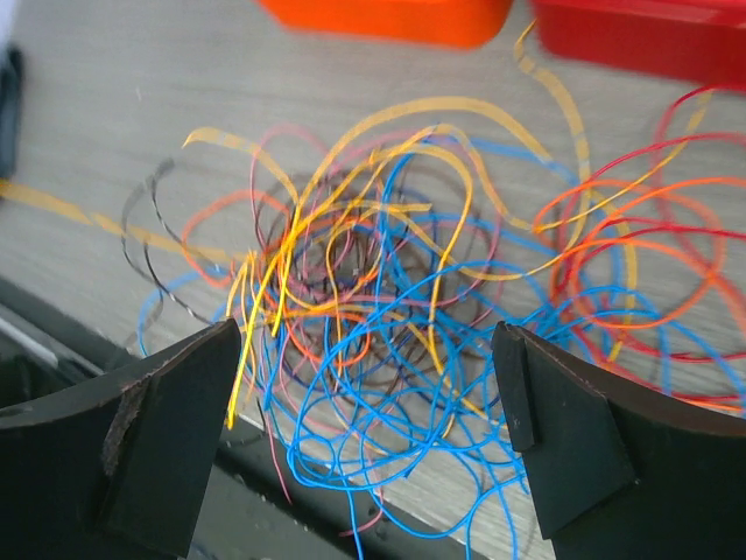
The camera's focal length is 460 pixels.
Query: If the end effector travels 400mm straight along where it's pointed, does it stop short of the orange tray at (462,23)? Yes or no?
Result: no
Query: fingertips to the red tray at (690,40) under 100mm? Yes or no?
Result: no
Query: Quick one: is the orange tray at (462,23) leftward of the tool tip? Yes or no?
Result: no
